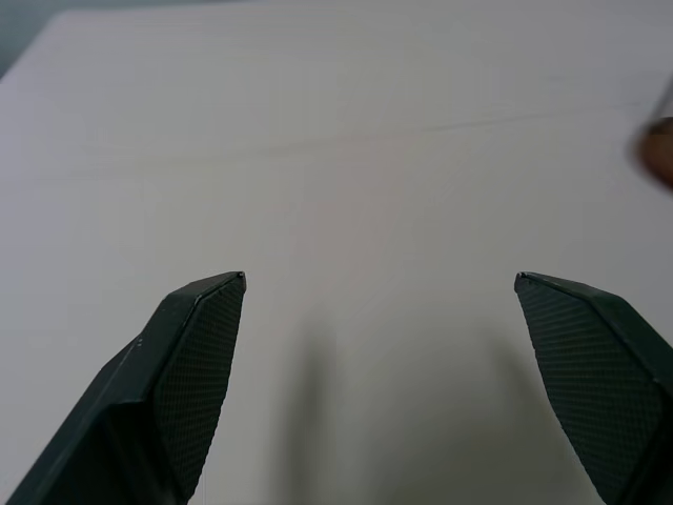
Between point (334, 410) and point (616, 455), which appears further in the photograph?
point (334, 410)

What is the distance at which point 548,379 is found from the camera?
0.088 m

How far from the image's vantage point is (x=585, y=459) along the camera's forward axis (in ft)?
0.243

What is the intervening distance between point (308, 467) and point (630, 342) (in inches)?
4.15

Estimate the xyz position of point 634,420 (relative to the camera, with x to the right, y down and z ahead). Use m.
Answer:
(0.046, 0.025, 0.062)

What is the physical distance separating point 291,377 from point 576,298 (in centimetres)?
10.9

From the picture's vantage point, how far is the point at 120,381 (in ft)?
0.195

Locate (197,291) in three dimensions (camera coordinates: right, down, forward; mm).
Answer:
(-27, 7, 79)

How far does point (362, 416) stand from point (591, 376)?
0.088 metres

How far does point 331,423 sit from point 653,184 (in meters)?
0.239

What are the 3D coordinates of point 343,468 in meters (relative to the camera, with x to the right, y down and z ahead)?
(0.002, 0.070, 0.134)

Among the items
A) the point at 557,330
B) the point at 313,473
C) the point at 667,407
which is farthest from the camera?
the point at 313,473

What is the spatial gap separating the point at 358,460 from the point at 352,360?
0.036m

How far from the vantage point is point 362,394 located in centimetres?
15.1

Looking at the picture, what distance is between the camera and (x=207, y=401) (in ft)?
0.251

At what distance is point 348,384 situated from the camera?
15.4cm

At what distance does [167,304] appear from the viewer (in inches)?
2.96

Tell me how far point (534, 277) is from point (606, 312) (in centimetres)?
2.3

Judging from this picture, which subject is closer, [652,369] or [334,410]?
[652,369]

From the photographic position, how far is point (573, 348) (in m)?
0.079

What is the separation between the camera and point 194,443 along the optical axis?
0.070m

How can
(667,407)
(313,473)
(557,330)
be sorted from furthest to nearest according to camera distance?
1. (313,473)
2. (557,330)
3. (667,407)

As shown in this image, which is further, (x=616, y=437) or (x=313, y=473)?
(x=313, y=473)
